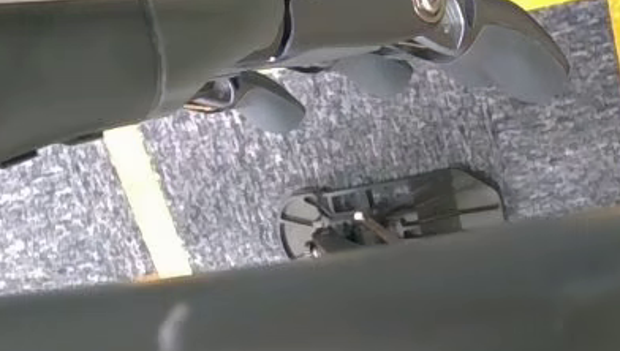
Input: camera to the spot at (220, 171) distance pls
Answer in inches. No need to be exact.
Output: 29 inches.
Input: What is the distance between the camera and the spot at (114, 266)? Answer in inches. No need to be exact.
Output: 32 inches.
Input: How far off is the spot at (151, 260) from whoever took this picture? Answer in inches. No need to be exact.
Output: 31 inches.
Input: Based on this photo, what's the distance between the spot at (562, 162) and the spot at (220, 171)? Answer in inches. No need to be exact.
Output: 14 inches.
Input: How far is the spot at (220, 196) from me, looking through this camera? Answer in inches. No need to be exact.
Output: 29 inches.
